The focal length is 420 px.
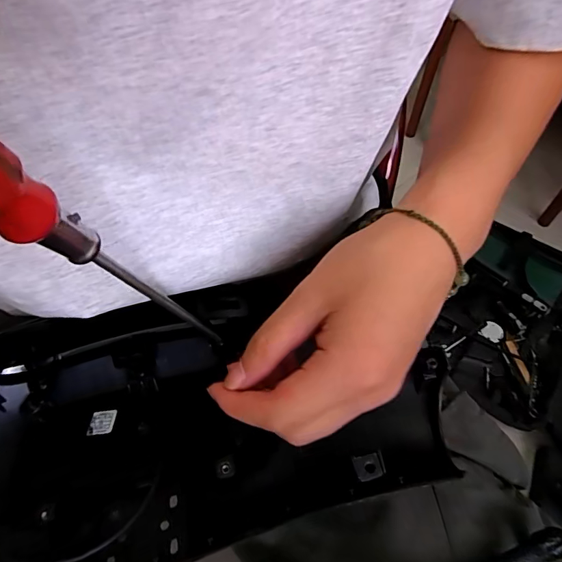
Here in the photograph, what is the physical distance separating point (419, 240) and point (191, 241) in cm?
12.0

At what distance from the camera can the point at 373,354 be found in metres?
0.175

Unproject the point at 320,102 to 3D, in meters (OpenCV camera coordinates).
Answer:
(0.019, -0.085, 0.203)

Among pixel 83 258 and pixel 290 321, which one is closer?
pixel 83 258

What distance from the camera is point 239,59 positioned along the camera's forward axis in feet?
0.586

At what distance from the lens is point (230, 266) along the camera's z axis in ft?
0.820

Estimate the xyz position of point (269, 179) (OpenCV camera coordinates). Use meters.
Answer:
(-0.007, -0.055, 0.230)

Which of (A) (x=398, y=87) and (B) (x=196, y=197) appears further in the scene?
(B) (x=196, y=197)

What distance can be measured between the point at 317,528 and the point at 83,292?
20.1cm

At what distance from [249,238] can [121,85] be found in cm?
10.2

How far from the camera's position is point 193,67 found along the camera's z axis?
17.6 centimetres

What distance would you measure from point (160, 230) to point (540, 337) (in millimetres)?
850

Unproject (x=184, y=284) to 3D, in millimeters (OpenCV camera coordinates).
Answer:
(-56, 2, 243)

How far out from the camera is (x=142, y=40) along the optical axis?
17.0cm

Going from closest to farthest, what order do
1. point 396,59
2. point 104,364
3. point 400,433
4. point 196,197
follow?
point 396,59 < point 196,197 < point 400,433 < point 104,364

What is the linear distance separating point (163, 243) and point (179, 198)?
0.026 meters

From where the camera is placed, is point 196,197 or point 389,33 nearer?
point 389,33

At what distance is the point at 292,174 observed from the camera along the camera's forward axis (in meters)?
0.230

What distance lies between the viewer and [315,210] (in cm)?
24.5

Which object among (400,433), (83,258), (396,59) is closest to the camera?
(83,258)

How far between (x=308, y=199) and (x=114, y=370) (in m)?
0.198

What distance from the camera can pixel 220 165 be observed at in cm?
22.0

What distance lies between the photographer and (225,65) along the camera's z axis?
0.179 m
